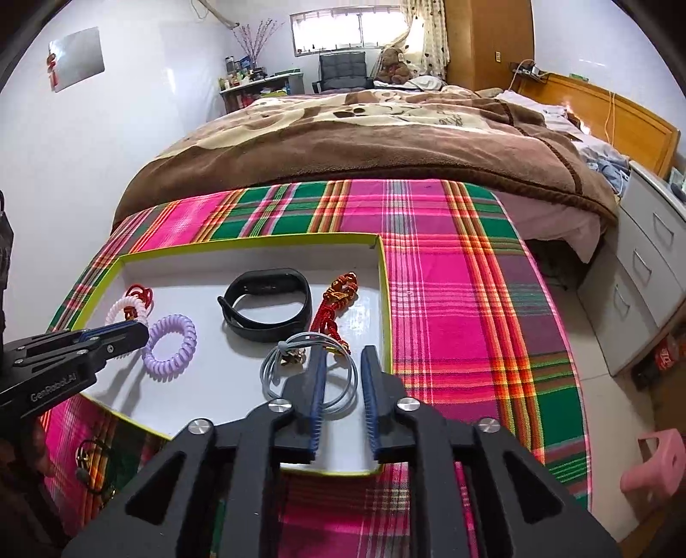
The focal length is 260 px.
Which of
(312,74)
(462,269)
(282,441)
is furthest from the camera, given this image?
(312,74)

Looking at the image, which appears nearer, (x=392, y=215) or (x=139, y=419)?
(x=139, y=419)

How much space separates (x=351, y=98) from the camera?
3.476ft

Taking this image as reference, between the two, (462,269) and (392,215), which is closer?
(462,269)

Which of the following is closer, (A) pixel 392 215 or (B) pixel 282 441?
(B) pixel 282 441

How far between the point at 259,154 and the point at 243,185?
0.10 m

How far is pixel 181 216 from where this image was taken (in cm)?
31.6

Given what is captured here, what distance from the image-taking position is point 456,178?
524 mm

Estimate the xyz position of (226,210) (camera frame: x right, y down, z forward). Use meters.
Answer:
(-0.145, -0.098, 0.302)

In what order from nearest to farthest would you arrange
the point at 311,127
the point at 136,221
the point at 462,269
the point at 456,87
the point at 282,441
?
the point at 282,441, the point at 462,269, the point at 136,221, the point at 311,127, the point at 456,87

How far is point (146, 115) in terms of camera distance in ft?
3.69

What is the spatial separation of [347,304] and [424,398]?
0.268 feet

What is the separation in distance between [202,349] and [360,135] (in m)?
0.68

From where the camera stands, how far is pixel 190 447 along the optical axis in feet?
0.18

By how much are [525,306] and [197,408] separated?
239mm

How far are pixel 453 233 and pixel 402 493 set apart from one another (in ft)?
0.69

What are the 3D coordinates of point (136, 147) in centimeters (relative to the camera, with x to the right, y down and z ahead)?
(-131.8, -90.9, 113.5)

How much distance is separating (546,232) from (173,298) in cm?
80.9

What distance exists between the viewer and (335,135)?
64.7cm

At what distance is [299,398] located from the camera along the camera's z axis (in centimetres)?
8.5

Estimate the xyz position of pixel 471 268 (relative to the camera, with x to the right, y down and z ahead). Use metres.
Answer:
(0.105, -0.016, 0.194)

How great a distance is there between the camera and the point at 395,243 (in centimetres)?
22.5

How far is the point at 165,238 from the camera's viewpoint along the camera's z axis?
285 mm
